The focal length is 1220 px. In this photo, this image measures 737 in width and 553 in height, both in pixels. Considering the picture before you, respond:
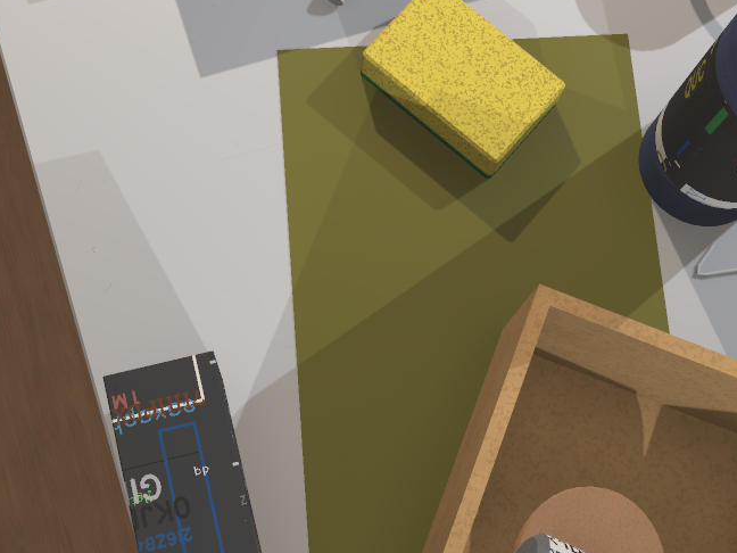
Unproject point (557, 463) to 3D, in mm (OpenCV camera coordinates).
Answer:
(119, 118, 768)

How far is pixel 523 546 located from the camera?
2.109ft

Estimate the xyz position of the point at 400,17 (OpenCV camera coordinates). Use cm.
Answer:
(2.1, -17.0, 80.4)

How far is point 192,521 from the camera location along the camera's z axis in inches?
25.82

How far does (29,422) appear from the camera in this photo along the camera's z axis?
1.59 meters

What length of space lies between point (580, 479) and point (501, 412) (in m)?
0.14

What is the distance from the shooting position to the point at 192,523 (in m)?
0.66

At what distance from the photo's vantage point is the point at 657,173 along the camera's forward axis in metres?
0.79

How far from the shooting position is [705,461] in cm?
77.4

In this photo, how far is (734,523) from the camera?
0.77 m

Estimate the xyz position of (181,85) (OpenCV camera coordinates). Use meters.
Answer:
(-0.126, -0.128, 0.820)

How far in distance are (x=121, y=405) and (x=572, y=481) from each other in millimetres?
287

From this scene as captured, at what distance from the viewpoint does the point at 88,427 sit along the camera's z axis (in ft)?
5.21

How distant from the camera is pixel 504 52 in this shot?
802 mm

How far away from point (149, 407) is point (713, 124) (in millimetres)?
355
